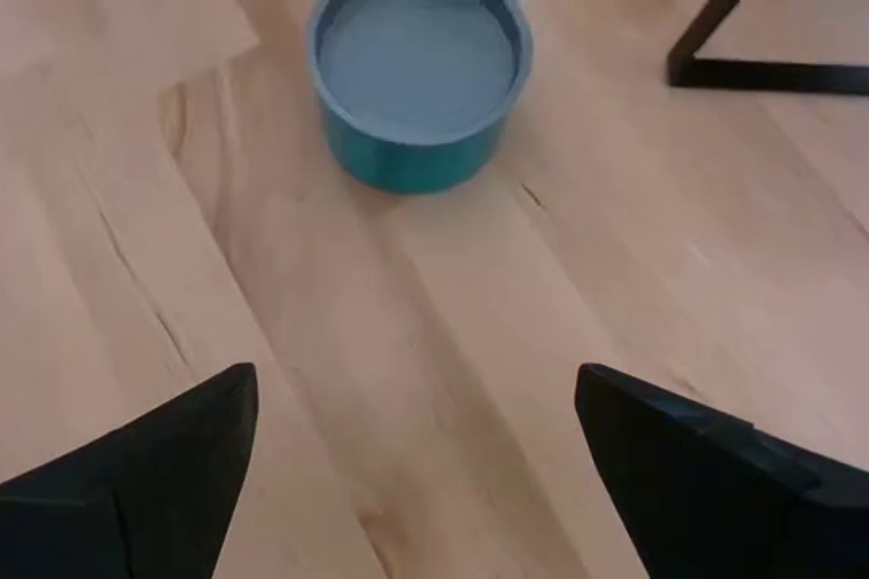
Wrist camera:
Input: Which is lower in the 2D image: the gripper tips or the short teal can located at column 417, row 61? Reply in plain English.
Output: In the 2D image, the gripper tips appear lower than the short teal can located at column 417, row 61.
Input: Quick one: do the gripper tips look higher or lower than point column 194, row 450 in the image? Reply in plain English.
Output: The gripper tips are higher in the image.
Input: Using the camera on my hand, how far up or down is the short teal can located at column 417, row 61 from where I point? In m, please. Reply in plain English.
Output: Target offset 0.066 meters up.
